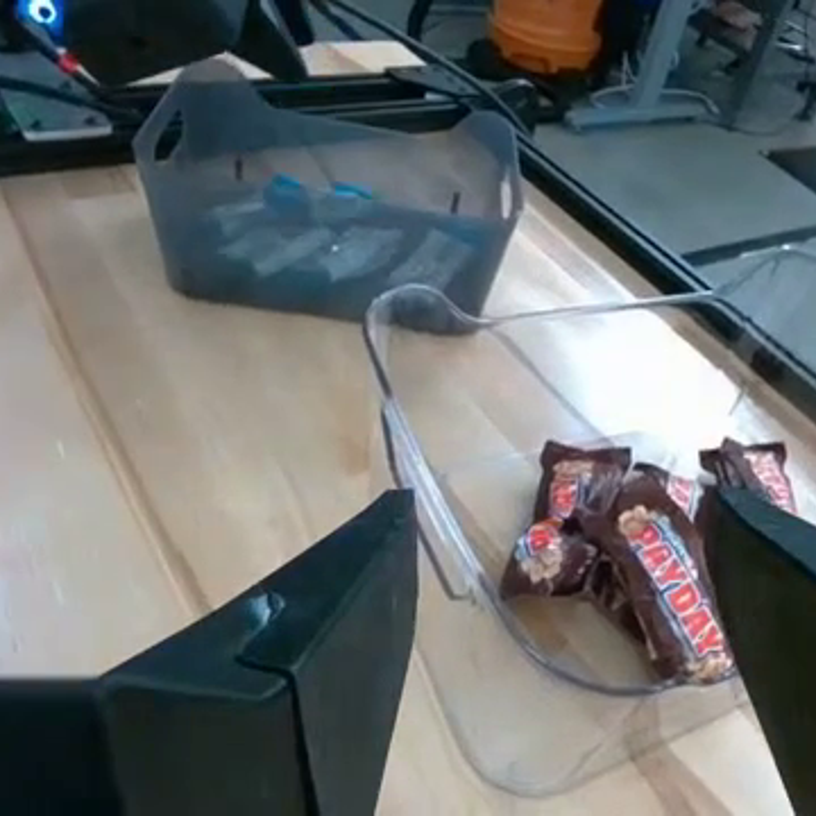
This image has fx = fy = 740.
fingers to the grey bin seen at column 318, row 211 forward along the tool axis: 29.7 cm
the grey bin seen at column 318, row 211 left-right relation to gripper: Left
